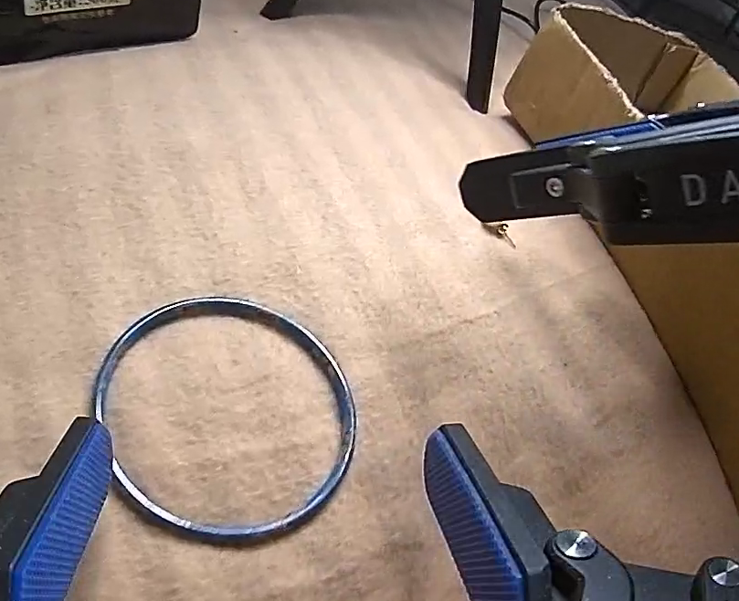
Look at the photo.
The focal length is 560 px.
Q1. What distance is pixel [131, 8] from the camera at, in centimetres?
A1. Approximately 20.8 centimetres.

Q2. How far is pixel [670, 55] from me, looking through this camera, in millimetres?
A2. Approximately 304 millimetres.

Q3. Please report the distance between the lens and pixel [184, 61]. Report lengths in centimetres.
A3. Approximately 22.4 centimetres.

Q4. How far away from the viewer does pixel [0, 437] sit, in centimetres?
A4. Approximately 12.0 centimetres.

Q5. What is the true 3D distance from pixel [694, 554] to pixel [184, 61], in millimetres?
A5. Approximately 292 millimetres.

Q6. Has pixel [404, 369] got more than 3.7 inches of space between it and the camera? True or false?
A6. True.

